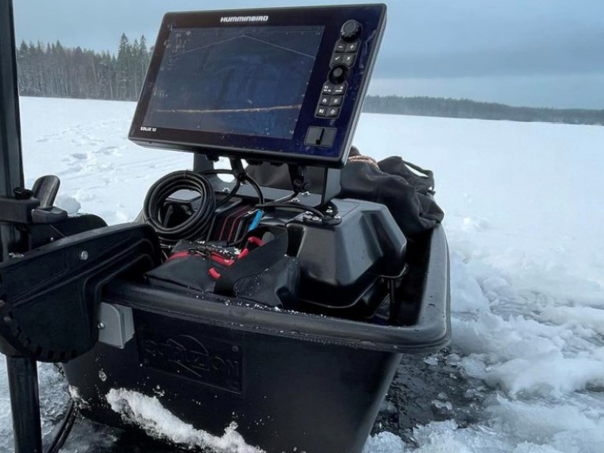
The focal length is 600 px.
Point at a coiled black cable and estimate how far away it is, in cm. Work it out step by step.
Pixel: (190, 223)
Endpoints: (159, 240), (202, 174)
Span in the image = sqrt((202 - 159)^2 + (240 - 174)^2) = 79 px
Real span ≈ 13.2 cm
Depth = focal length * real span / span in the image = 600 * 13.2 / 79 = 100.3 cm
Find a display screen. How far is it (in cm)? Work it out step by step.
Pixel: (234, 80)
Endpoints: (150, 99), (313, 66)
Span in the image = sqrt((313 - 150)^2 + (99 - 66)^2) = 166 px
Real span ≈ 24.8 cm
Depth = focal length * real span / span in the image = 600 * 24.8 / 166 = 89.6 cm
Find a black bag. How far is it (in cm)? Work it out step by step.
Pixel: (373, 188)
Endpoints: (250, 166), (442, 212)
Span in the image = sqrt((442 - 250)^2 + (212 - 166)^2) = 197 px
Real span ≈ 41.1 cm
Depth = focal length * real span / span in the image = 600 * 41.1 / 197 = 125.2 cm
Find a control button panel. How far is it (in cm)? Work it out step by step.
Pixel: (335, 83)
Endpoints: (317, 145), (354, 20)
Span in the image = sqrt((354 - 317)^2 + (145 - 20)^2) = 130 px
Real span ≈ 17.8 cm
Depth = focal length * real span / span in the image = 600 * 17.8 / 130 = 82.2 cm
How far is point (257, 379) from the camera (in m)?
0.707
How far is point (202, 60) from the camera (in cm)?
93.5
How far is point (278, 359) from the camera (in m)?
0.684
